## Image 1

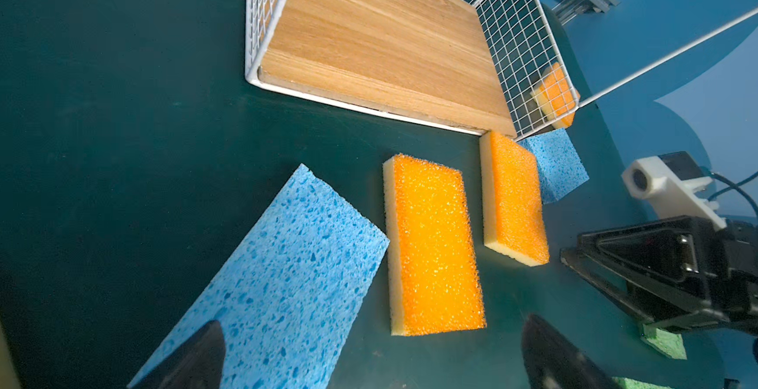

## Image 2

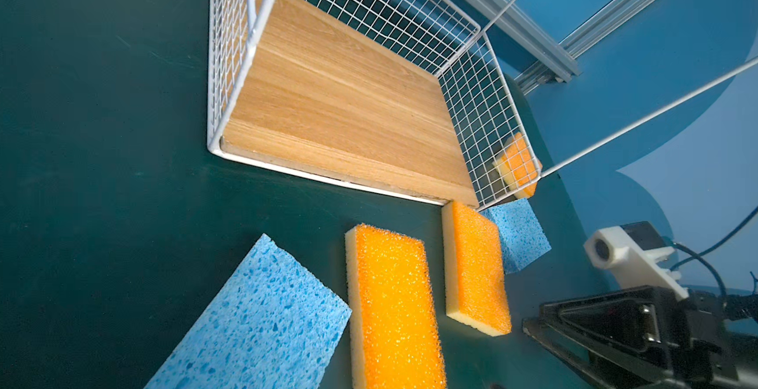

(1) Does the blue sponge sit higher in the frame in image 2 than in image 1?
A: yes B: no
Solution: B: no
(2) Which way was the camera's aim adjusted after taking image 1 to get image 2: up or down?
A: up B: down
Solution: A: up
